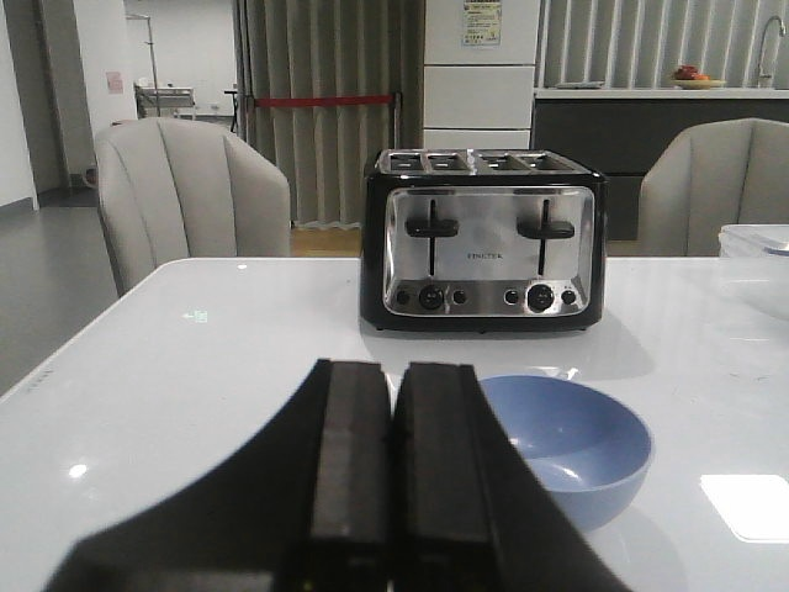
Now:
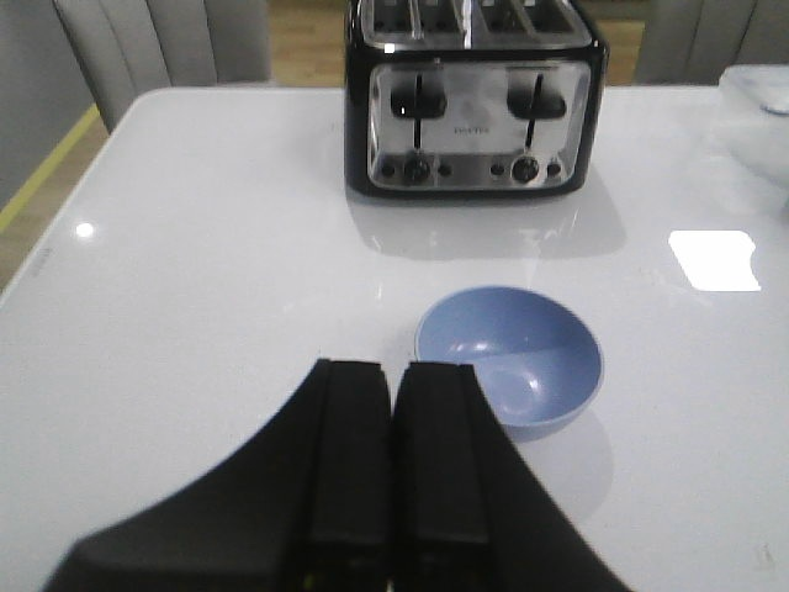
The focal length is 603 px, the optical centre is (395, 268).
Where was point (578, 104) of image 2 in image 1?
[586, 226]
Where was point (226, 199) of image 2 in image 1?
[237, 331]
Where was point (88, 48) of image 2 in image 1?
[121, 248]
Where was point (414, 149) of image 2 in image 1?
[429, 276]
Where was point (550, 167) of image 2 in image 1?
[565, 294]
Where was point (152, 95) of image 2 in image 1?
[176, 261]
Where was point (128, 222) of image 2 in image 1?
[135, 349]
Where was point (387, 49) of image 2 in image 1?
[403, 176]
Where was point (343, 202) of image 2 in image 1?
[357, 337]
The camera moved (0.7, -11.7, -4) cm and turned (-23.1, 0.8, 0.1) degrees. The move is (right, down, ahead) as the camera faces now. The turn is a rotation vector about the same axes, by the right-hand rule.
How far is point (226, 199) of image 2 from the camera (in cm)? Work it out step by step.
Same point in image 1: (237, 331)
Lens distortion: small
Corrected for the turn = (237, 331) rotated by (23.1, -0.8, -0.1) degrees = (221, 82)
Disparity in y = 82 - 199 = -117 px
Pixels from centre = 82 - 268 = -186 px
Depth = (focal length × move down - pixels from centre × move ahead) / disparity = (603 × (-11.7) - (-186) × (-4)) / (-117) = (-7055.1 - 744) / (-117) = -7799.1 / (-117) = 66.7 cm
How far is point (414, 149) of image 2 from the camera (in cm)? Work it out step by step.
Same point in image 1: (429, 276)
Lens distortion: small
Corrected for the turn = (429, 276) rotated by (23.1, -0.8, -0.1) degrees = (423, 20)
Disparity in y = 20 - 149 = -129 px
Pixels from centre = 20 - 268 = -248 px
Depth = (focal length × move down - pixels from centre × move ahead) / disparity = (603 × (-11.7) - (-248) × (-4)) / (-129) = (-7055.1 - 992) / (-129) = -8047.1 / (-129) = 62.4 cm
